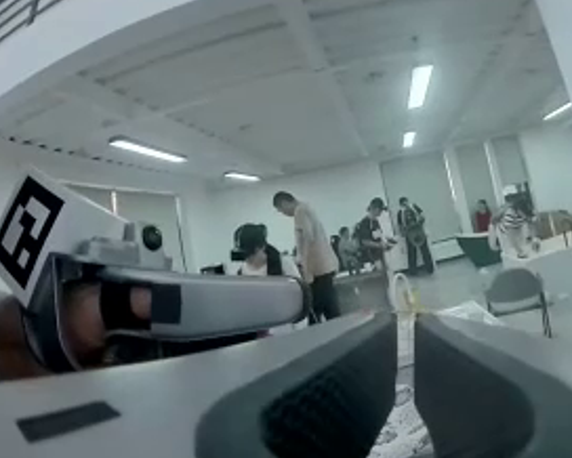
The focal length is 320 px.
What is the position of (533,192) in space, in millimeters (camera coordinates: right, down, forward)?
(3342, -398, 3484)

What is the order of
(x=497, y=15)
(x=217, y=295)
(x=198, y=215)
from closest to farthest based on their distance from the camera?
(x=217, y=295) → (x=497, y=15) → (x=198, y=215)

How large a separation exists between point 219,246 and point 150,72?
3347mm

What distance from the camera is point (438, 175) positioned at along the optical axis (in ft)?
13.706

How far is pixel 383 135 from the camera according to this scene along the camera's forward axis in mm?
4332

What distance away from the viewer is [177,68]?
8.155ft

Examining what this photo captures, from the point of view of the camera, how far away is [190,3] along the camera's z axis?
57.19 inches

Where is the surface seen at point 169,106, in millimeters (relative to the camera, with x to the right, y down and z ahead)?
(-1225, -1168, 3192)

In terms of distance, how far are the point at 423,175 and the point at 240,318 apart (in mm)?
4594

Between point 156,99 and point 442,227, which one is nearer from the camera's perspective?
point 156,99

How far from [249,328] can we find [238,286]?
2.3 cm

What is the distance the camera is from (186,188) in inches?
220.42

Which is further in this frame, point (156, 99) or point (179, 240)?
point (179, 240)

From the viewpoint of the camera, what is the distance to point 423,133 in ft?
13.768

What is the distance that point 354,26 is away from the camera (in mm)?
2039

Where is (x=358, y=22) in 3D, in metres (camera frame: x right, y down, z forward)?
(0.435, -1.490, 1.975)

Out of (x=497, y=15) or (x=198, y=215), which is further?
(x=198, y=215)

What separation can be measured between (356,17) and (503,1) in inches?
45.85

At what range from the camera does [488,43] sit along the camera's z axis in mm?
2213

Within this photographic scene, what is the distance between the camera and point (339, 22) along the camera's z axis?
6.505 ft

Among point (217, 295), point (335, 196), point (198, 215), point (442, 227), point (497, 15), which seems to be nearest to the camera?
point (217, 295)

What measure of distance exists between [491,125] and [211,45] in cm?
361.9

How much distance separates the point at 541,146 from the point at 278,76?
12.150ft
